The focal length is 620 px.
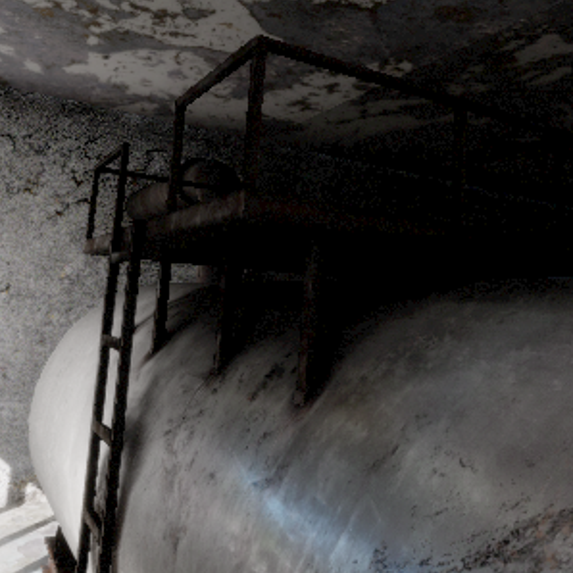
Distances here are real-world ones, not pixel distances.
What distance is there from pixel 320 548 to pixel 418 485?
1.54ft

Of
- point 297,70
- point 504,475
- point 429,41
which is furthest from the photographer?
point 297,70

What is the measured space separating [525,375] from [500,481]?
43 cm

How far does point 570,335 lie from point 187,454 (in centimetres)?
222

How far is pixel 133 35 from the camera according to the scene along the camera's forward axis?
801cm

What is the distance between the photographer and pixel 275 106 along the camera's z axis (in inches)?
411

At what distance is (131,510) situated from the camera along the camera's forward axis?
396cm

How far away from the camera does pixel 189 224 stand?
3.37m

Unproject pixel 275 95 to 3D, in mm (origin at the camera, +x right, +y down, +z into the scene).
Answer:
(-150, -3164, 9858)

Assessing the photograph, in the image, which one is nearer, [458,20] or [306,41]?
[458,20]

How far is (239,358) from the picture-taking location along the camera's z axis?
153 inches

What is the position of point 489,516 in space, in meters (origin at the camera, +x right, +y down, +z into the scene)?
(0.59, 0.65, 1.80)

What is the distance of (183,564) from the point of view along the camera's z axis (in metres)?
3.12

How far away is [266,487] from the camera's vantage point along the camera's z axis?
2.77m

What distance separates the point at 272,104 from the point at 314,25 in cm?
317

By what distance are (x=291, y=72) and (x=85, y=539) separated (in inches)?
261

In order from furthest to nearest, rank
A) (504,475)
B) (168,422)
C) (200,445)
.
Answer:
(168,422) > (200,445) > (504,475)

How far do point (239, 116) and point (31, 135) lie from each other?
3585mm

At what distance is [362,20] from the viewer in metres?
6.98

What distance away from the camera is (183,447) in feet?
12.0

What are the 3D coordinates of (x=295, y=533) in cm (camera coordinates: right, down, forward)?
(4, 93, 245)

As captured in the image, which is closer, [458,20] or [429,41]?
[458,20]

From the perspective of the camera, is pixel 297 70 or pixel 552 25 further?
pixel 297 70
